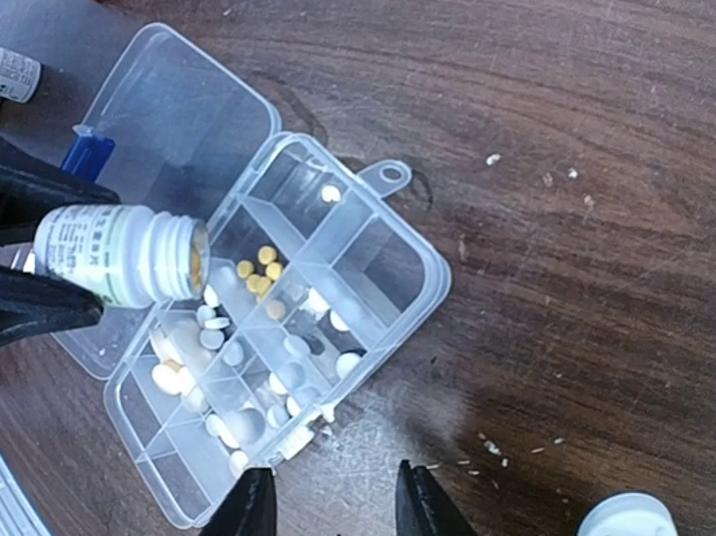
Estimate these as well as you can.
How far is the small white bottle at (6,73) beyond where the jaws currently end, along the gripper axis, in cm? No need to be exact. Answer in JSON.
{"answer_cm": 22}
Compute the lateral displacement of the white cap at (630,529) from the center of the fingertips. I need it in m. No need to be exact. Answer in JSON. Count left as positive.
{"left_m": -0.07}
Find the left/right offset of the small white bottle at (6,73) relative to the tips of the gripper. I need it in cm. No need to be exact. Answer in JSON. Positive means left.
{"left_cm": 23}
